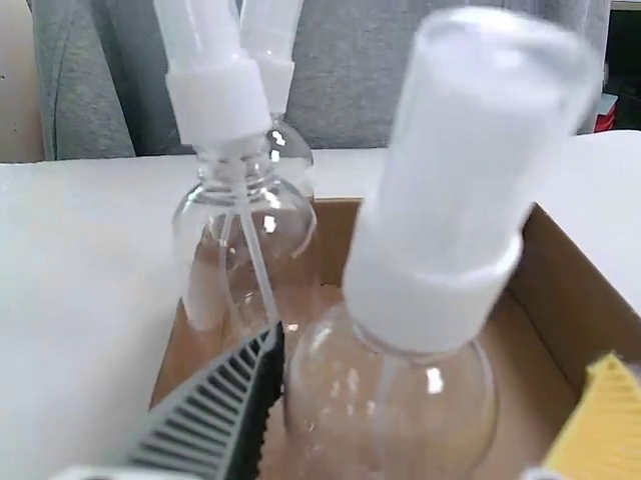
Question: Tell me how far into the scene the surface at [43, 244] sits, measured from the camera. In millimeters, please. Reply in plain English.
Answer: The surface at [43, 244] is at a depth of 275 mm.

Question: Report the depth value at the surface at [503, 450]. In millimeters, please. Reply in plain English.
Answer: The z-distance from the camera to the surface at [503, 450] is 173 mm.

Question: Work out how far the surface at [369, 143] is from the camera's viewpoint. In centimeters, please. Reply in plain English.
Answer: Along the camera's viewing axis, the surface at [369, 143] is 42.2 cm out.

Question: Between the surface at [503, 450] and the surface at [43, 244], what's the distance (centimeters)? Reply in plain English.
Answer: distance from the surface at [503, 450] to the surface at [43, 244] is roughly 26.9 cm

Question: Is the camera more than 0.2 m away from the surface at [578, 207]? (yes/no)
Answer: Yes

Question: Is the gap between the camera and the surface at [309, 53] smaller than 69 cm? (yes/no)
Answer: Yes

